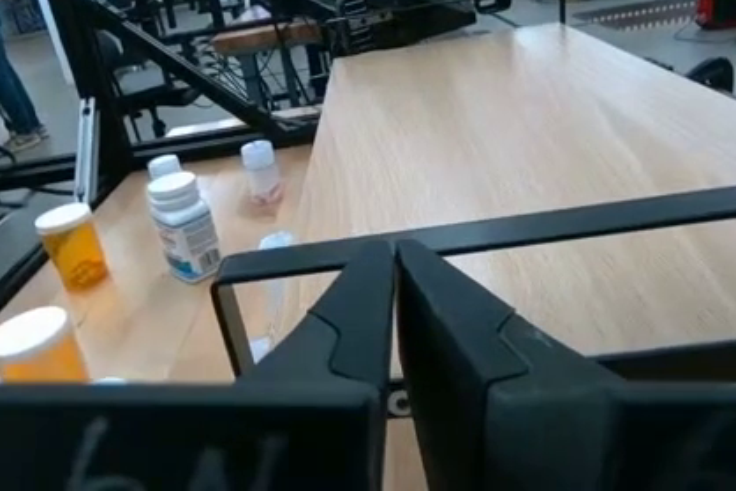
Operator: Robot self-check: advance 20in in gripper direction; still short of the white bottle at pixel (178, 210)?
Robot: nope
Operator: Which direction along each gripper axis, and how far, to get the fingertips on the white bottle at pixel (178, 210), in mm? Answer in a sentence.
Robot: In the end effector's own frame, reaching the white bottle at pixel (178, 210) takes a move of 142mm to the left, 131mm down and 320mm forward.
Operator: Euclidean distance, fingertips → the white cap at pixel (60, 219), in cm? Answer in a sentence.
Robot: Measured at the fingertips, my distance to the white cap at pixel (60, 219) is 44.4cm.
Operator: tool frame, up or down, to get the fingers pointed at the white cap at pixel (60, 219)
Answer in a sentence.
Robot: In the gripper's frame, pointing straight at the white cap at pixel (60, 219) requires the gripper to move down.
